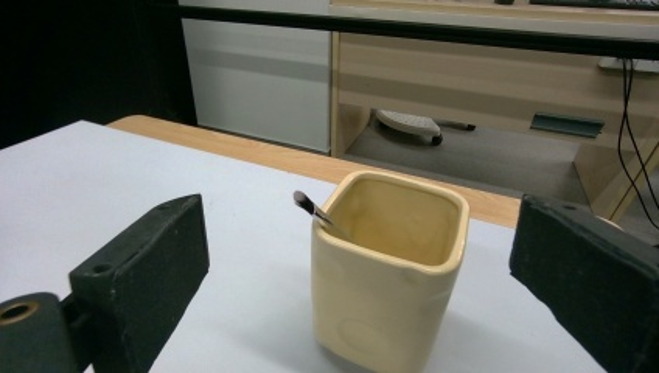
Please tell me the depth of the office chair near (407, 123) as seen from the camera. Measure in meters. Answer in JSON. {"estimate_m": 1.840}
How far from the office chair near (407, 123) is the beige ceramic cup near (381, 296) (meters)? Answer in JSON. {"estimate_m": 1.755}
